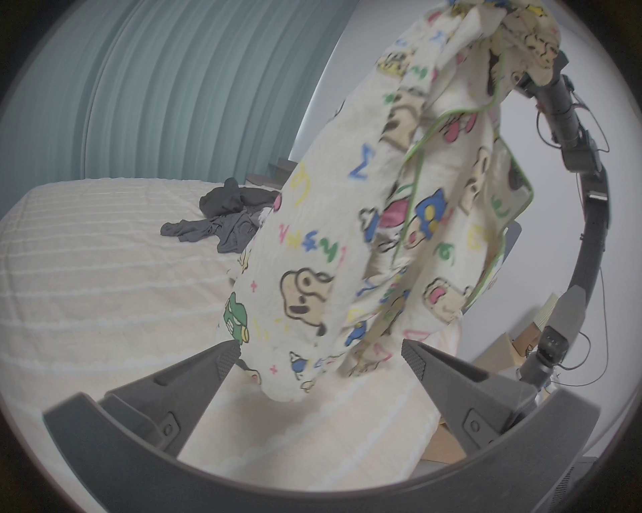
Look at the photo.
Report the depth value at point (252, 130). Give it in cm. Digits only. 119.1
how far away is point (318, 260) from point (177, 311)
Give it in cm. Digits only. 29.1
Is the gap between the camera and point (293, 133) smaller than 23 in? no
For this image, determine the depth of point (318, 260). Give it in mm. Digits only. 97
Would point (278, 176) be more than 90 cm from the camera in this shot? yes
